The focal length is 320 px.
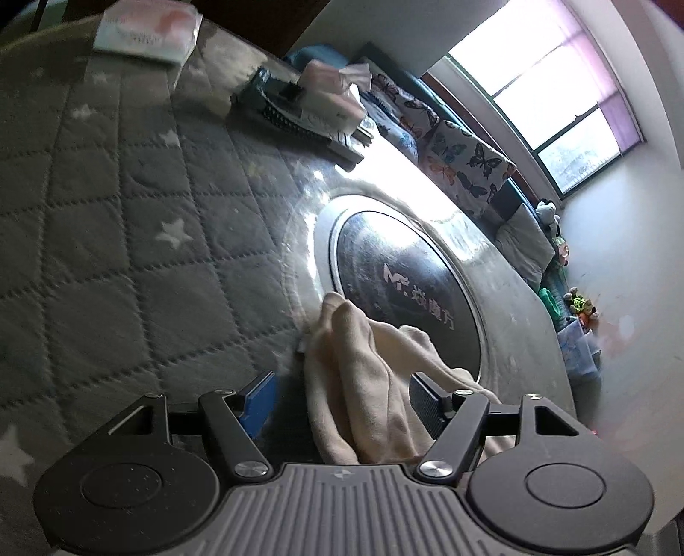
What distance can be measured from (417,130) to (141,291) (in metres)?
1.939

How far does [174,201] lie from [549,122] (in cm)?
332.6

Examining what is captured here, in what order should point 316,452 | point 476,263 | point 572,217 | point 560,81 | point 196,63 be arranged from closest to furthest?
point 316,452
point 196,63
point 476,263
point 560,81
point 572,217

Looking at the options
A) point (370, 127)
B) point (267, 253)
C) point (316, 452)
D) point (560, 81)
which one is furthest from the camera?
point (560, 81)

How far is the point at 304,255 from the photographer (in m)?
0.243

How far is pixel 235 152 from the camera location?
24.7 cm

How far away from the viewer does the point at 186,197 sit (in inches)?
7.56

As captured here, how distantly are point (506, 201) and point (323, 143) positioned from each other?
217.1 cm

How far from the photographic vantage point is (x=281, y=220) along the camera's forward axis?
9.60 inches

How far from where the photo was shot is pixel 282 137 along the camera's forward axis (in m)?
0.307

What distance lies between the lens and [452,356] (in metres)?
0.321

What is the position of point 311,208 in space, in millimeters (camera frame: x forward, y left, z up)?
(278, 29, 84)

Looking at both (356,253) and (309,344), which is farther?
(356,253)

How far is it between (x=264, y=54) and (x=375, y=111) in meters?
1.252

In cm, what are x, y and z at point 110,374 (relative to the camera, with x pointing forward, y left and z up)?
(11.6, 10.9, -3.4)

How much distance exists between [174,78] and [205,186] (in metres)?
0.175

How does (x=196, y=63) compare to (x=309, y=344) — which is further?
(x=196, y=63)

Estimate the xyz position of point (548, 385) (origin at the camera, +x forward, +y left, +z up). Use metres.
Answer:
(0.504, -0.396, -0.163)

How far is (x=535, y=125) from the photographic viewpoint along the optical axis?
226.1cm

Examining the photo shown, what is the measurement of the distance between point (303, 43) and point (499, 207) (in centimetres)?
178.7

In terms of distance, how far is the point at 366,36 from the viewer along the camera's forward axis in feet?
4.742

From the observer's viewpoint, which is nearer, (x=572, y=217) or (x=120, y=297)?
(x=120, y=297)

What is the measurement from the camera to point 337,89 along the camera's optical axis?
339mm
